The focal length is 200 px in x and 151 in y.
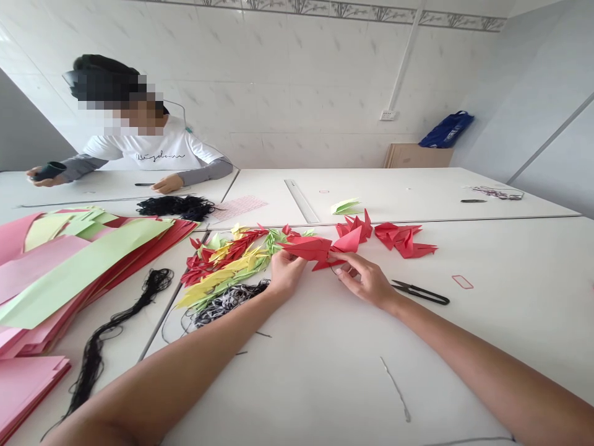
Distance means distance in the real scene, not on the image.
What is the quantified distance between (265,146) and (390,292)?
6.277 feet

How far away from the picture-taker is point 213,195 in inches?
29.13

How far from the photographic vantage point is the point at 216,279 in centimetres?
38.7

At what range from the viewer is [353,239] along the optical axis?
437 mm

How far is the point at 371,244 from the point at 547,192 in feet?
5.328

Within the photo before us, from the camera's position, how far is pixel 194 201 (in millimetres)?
651

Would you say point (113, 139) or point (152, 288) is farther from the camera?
point (113, 139)

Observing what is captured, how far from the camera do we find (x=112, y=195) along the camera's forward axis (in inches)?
29.55

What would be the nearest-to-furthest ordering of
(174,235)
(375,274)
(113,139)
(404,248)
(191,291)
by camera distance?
1. (375,274)
2. (191,291)
3. (404,248)
4. (174,235)
5. (113,139)

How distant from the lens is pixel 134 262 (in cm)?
46.0

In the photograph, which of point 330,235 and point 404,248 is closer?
point 404,248

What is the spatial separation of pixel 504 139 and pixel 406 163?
0.717m

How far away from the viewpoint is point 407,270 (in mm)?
416

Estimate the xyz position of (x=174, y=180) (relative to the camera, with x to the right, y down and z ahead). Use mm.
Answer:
(-444, -208, 760)

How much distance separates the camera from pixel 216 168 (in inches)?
34.96

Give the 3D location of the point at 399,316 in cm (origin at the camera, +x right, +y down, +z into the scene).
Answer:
(16.1, 19.3, 29.3)

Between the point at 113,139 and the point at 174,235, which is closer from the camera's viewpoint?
the point at 174,235

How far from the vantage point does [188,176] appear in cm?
80.2

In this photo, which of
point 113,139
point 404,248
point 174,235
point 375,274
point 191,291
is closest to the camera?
point 375,274

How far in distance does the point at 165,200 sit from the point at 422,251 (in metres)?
0.737

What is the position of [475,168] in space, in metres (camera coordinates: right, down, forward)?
(1.441, -0.578, 1.461)

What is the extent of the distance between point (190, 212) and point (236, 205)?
0.448 feet

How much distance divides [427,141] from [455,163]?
383 mm
